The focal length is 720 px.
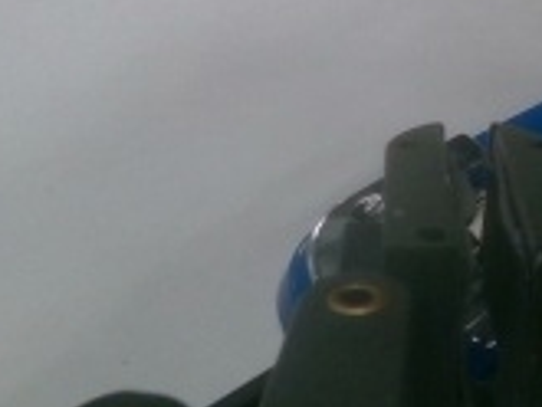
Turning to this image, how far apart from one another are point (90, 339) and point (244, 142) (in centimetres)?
5.3

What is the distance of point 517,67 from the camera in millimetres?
178

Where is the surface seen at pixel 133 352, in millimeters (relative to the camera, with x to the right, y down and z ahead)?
(-23, 26, 133)

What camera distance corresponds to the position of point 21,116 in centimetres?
16.7

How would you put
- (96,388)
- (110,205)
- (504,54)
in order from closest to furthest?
(96,388) → (110,205) → (504,54)

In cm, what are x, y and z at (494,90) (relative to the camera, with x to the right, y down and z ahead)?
(5.6, -2.8, 17.2)

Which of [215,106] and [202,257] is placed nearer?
[202,257]

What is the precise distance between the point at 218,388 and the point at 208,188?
4.4 centimetres

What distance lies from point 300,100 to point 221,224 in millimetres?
39

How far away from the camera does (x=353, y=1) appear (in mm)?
193

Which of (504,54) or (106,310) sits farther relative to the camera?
(504,54)

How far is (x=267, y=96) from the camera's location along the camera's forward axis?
0.560ft

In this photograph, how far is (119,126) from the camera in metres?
0.165

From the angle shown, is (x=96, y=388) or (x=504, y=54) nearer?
(x=96, y=388)

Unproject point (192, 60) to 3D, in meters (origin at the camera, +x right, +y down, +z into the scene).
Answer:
(-0.019, -0.035, 0.178)

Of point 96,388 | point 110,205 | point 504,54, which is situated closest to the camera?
point 96,388

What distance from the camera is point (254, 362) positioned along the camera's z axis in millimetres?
131

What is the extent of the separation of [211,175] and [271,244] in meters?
0.022

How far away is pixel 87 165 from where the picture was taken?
0.158 m

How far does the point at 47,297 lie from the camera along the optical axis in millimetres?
140

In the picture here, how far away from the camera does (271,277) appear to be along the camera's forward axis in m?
0.141
